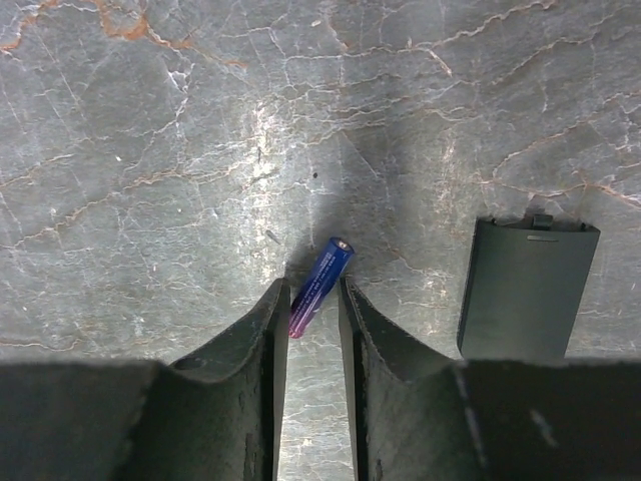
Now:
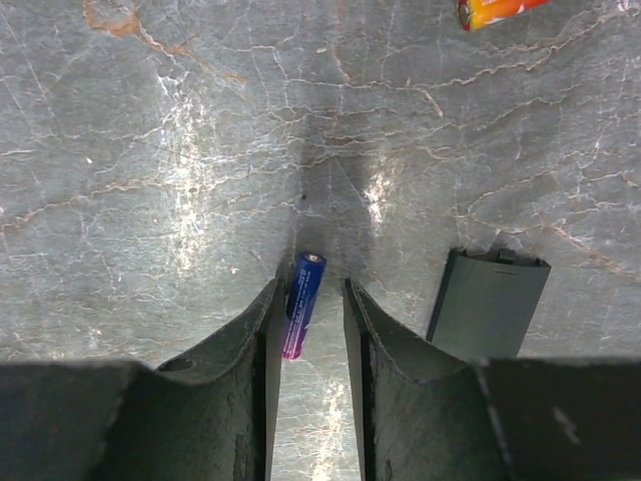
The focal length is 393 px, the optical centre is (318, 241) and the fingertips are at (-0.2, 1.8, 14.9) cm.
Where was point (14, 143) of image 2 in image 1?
[58, 149]
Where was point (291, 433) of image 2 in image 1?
[329, 421]
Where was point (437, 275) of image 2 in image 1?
[465, 248]
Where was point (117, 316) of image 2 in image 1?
[156, 304]
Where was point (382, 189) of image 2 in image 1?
[394, 160]
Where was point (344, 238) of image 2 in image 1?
[360, 215]
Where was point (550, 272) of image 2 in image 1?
[600, 237]
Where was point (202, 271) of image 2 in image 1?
[226, 256]
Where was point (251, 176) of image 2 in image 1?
[262, 159]
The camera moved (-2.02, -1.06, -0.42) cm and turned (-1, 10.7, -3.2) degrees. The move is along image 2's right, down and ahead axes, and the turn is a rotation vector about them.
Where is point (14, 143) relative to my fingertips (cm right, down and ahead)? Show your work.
In image 1: (58, 149)
Lens distortion: small
Without the rotation = (58, 149) rotated by (1, -10.7, 3.2) degrees = (-59, 107)
Shift in x = -59 − 14 = -73 px
Pixels from centre = -59 − 318 = -377 px
Depth = (focal length × move right − pixels from centre × move ahead) / shift = (393 × (-2.02) − (-377) × (-0.42)) / (-73) = (-793.86 − 158.34) / (-73) = -952.2 / (-73) = 13.0 cm
Right of the camera ≈ -10.2 cm
Down from the camera ≈ -3.3 cm
Offset = (right, down, depth) − fingertips = (-10.2, -3.3, 13.0) − (-0.2, 1.8, 14.9) = (-10.0, -5.1, -1.9) cm
Would closing now pinch that exact spot? no
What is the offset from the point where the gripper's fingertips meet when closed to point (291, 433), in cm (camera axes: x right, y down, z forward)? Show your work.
In image 1: (329, 421)
Lens distortion: small
Without the rotation = (329, 421) rotated by (1, -10.7, 3.2) degrees = (245, 414)
Shift in x = 245 − 291 = -46 px
Pixels from centre = 245 − 318 = -73 px
Depth = (focal length × move right − pixels from centre × move ahead) / shift = (393 × (-2.02) − (-73) × (-0.42)) / (-46) = (-793.86 − 30.66) / (-46) = -824.52 / (-46) = 17.9 cm
Right of the camera = (x − centre x) × depth / focal length = (291 − 318) × 17.9 / 393 = -1.2 cm
Down from the camera = (y − centre y) × depth / focal length = (433 − 241) × 17.9 / 393 = 8.7 cm
Offset = (right, down, depth) − fingertips = (-1.2, 8.7, 17.9) − (-0.2, 1.8, 14.9) = (-1.0, 6.9, 3.0) cm
Would closing now pinch that exact spot? no
